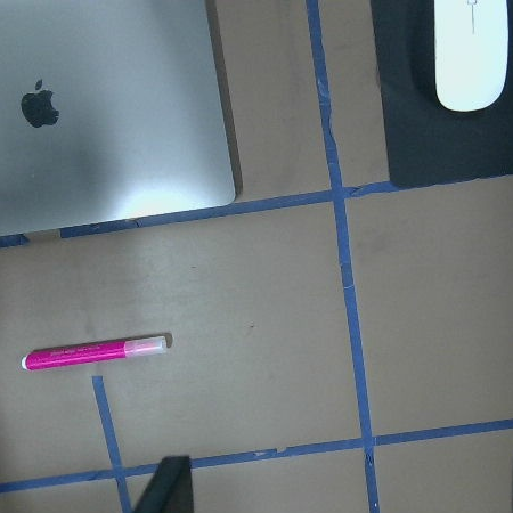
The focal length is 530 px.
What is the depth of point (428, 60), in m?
0.44
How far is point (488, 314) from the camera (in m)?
0.48
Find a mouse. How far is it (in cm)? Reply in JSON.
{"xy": [471, 27], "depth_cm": 41.3}
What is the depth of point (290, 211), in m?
0.46
